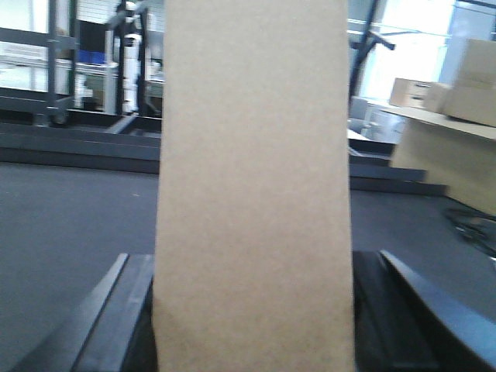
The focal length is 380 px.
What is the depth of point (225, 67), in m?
0.096
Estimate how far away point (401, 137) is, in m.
1.314
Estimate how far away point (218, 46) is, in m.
0.096
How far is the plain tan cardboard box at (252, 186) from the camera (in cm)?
9.4
